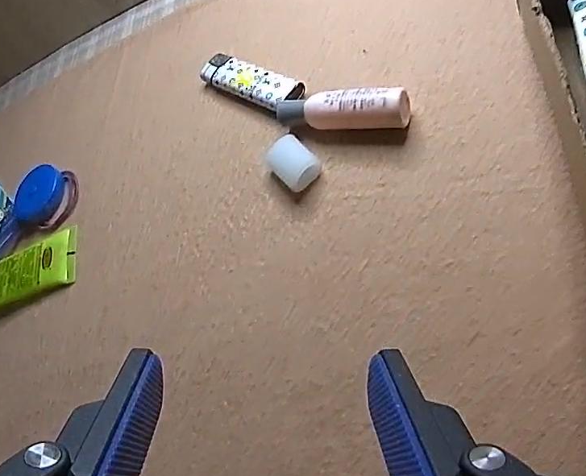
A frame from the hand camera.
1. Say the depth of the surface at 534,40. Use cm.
Around 20.4cm
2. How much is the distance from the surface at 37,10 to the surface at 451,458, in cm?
Around 53.7cm
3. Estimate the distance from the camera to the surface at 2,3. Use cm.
Around 41.9cm
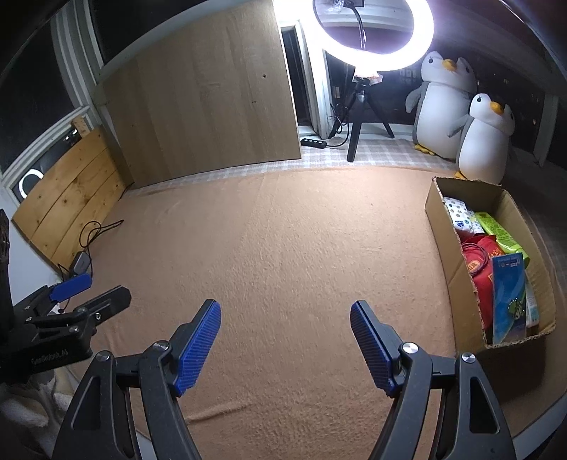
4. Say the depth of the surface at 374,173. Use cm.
Around 39.7cm
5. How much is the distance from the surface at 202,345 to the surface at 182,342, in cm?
Around 1.0cm
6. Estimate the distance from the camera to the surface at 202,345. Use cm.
Around 8.0cm
